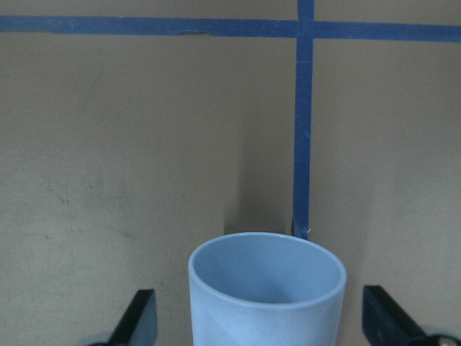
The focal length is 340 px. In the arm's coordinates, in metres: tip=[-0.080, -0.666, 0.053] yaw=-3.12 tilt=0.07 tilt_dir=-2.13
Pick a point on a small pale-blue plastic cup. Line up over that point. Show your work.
Small pale-blue plastic cup: at (264, 288)
Going straight down, the gripper lands at: (256, 293)
Offset right in the image ≈ 0.009 m
Offset up in the image ≈ -0.012 m
Image right, in the arm's axes = (cos(yaw), sin(yaw)) = (cos(-3.12), sin(-3.12)) = (-1.000, -0.022)
Image up, in the arm's axes = (-sin(yaw), cos(yaw)) = (0.022, -1.000)
Move = offset right × image right + offset up × image up = 0.009 × (-1.000, -0.022) + (-0.012) × (0.022, -1.000) = (-0.009, 0.012) m
Target = tip + move = (-0.080, -0.666) + (-0.009, 0.012) = (-0.089, -0.654) m
Length of the move = √((-0.009)² + 0.012²) = 0.015 m
Lined up to begin with (within 0.02 m)? 0.015 < 0.02, so yes
